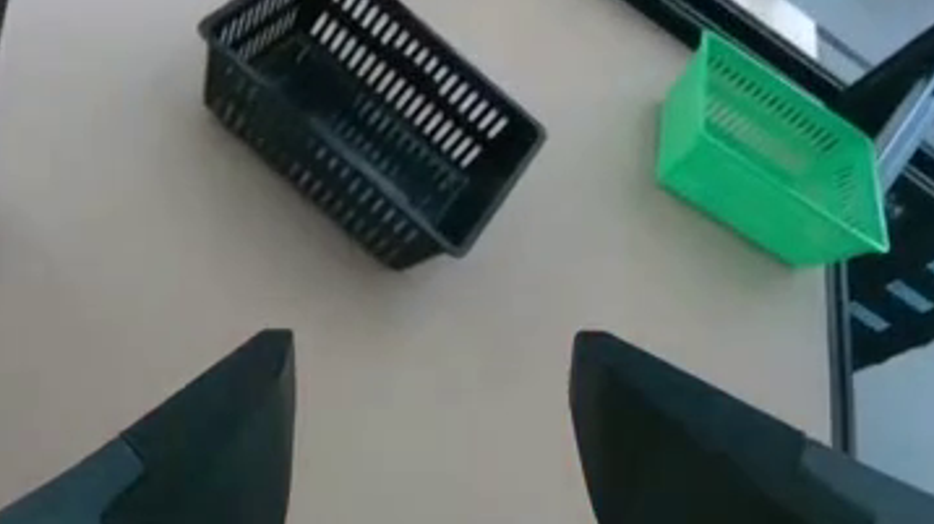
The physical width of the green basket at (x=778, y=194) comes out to 16.3 centimetres.
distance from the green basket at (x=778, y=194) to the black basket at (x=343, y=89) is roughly 28.8 centimetres
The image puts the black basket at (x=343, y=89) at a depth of 47.3 centimetres.
